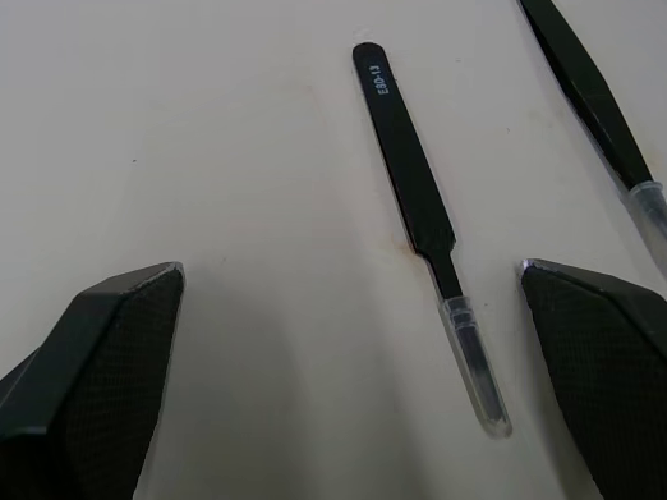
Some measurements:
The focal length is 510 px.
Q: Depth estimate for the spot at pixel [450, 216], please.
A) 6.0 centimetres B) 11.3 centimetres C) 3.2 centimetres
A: B) 11.3 centimetres
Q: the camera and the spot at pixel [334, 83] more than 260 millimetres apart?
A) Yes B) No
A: B) No
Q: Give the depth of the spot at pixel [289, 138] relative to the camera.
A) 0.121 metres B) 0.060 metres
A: A) 0.121 metres
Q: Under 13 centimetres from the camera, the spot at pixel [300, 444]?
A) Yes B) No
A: A) Yes
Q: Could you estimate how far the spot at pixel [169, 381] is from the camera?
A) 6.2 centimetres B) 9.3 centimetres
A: B) 9.3 centimetres
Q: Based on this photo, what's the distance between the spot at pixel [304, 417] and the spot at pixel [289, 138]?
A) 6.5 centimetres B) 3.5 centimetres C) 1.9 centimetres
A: A) 6.5 centimetres
